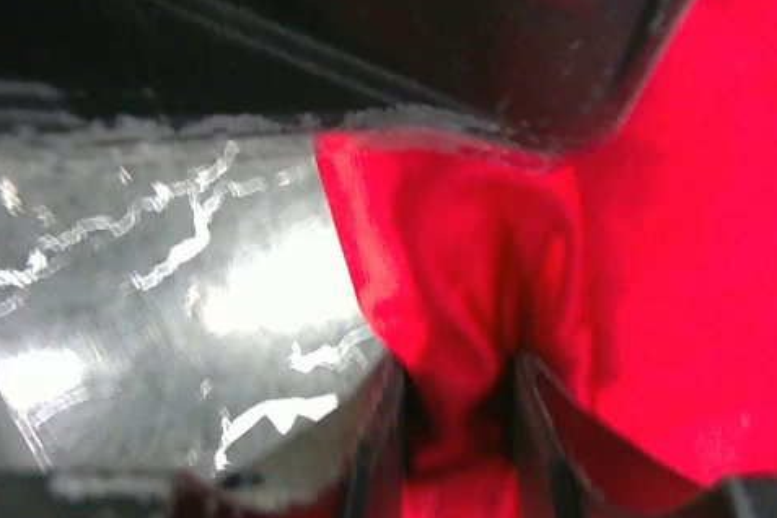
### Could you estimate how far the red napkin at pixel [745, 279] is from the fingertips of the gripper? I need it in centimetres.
6.9 centimetres.

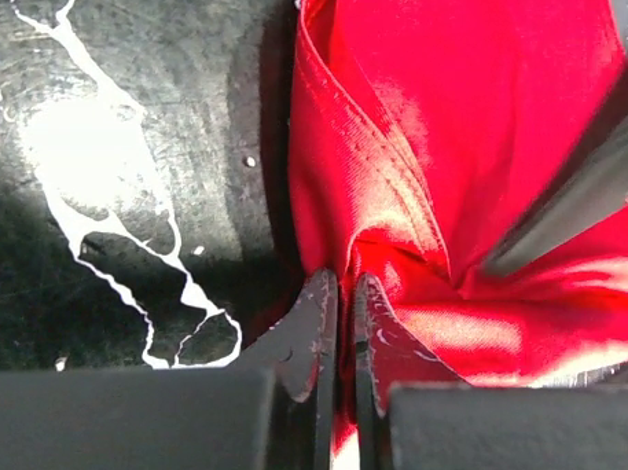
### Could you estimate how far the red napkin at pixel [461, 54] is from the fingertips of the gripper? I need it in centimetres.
9.3 centimetres.

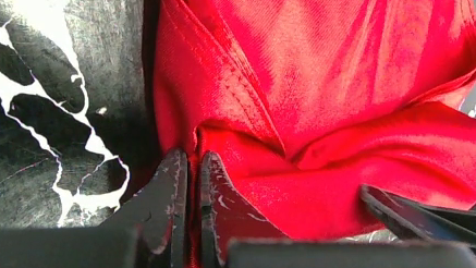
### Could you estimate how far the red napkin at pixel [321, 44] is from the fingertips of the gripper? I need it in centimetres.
7.6 centimetres.

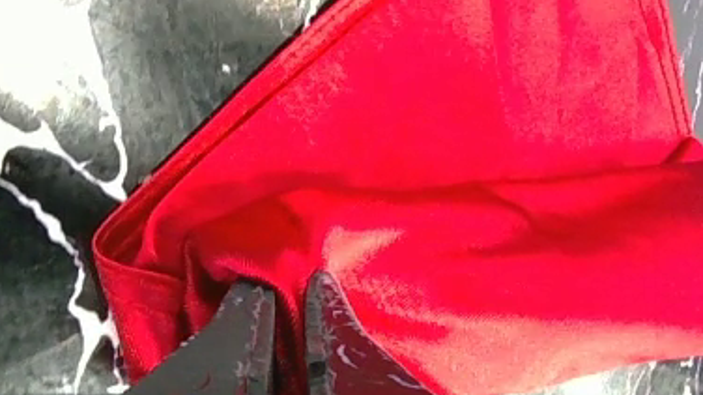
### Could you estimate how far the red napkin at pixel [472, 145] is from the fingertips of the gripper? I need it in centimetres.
6.3 centimetres.

